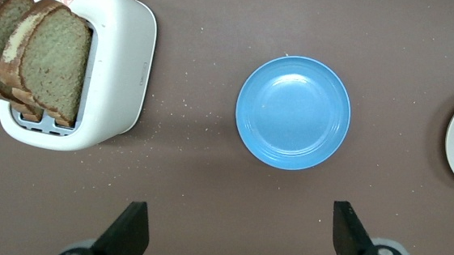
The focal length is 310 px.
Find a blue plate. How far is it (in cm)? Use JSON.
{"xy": [294, 105], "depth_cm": 55.7}
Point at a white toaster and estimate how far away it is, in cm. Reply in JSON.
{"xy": [123, 24], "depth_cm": 40.2}
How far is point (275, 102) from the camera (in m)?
0.555
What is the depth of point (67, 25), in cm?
34.2
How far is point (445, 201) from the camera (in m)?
0.589
